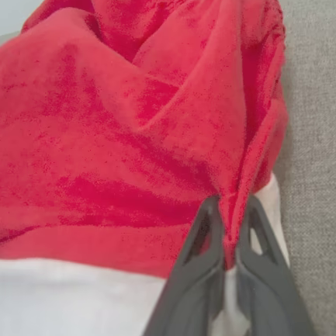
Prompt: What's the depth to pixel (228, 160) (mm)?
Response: approximately 117 mm

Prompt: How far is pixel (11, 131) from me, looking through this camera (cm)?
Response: approximately 16.0 cm

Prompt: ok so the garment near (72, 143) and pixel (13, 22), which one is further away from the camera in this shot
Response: pixel (13, 22)

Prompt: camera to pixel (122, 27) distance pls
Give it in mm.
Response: approximately 213 mm

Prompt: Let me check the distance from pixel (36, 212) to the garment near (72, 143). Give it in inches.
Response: approximately 1.1 in

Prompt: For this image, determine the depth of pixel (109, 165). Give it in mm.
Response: approximately 139 mm

